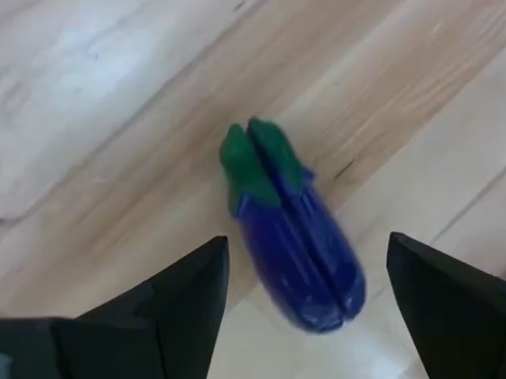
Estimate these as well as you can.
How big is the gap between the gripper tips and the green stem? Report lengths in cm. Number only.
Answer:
3.0
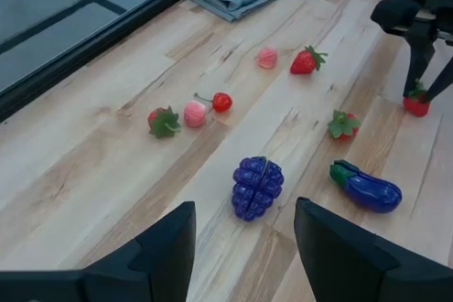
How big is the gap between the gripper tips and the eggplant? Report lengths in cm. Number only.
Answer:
24.1
